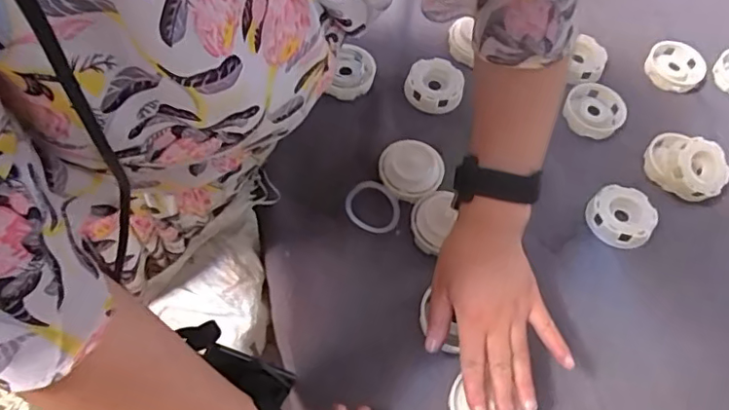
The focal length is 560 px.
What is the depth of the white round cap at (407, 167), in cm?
54.1
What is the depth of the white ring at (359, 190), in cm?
53.5
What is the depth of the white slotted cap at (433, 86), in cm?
60.8
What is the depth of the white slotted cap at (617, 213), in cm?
54.3
